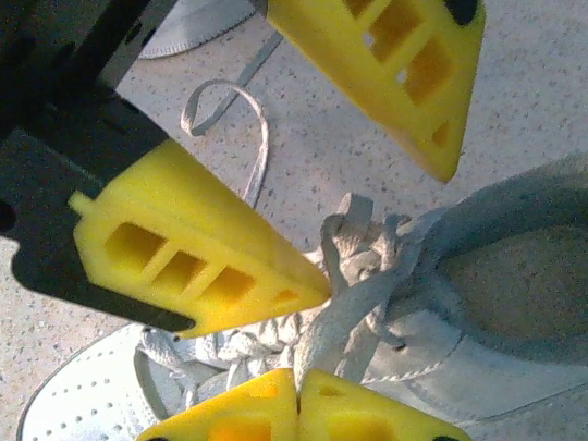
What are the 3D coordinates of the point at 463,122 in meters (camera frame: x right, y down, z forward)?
(0.037, -0.021, 0.094)

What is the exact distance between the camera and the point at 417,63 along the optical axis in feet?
0.29

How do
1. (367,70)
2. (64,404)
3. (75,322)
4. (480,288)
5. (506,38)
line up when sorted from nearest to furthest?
(367,70)
(64,404)
(480,288)
(75,322)
(506,38)

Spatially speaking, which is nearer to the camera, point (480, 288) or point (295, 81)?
point (480, 288)

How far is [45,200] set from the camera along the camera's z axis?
73mm

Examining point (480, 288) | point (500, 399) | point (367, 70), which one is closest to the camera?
point (367, 70)

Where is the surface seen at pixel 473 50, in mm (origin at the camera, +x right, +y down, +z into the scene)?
(36, -34, 85)

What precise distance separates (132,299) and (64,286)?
0.042 feet

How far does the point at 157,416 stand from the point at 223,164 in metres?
0.16

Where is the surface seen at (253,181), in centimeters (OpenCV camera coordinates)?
(-2.5, -2.4, 26.5)

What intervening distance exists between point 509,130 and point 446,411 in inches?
7.27

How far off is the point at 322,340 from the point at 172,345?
91 mm

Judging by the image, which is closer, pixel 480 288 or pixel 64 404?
pixel 64 404

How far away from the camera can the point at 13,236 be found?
7.5cm

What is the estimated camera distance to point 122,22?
8.6 cm

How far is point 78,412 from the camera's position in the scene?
6.55 inches

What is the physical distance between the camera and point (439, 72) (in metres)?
0.09

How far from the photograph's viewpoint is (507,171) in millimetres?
241

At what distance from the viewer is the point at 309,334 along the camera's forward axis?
0.08 m

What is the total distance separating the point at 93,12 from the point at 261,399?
7.3 cm

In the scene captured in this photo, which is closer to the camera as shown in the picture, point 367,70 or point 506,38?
point 367,70

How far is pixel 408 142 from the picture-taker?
92 millimetres

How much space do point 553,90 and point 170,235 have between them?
0.863ft
